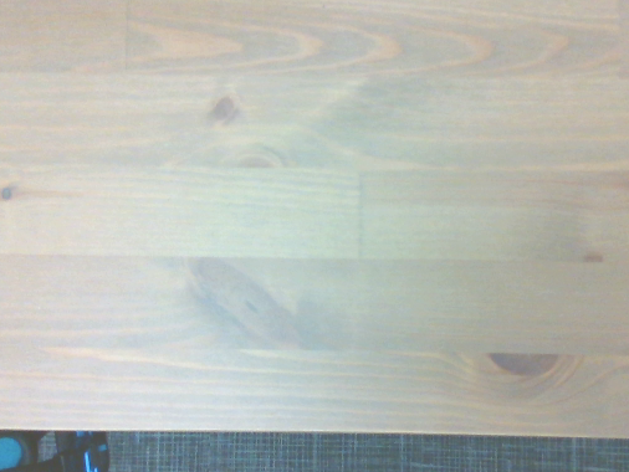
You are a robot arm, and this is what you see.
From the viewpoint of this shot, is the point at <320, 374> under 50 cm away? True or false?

true

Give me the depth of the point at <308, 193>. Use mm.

374 mm

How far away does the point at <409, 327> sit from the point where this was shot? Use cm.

36.6 cm

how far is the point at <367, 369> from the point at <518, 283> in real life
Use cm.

8.5 cm

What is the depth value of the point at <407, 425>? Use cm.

36.2 cm

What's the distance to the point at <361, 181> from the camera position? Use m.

0.373 m

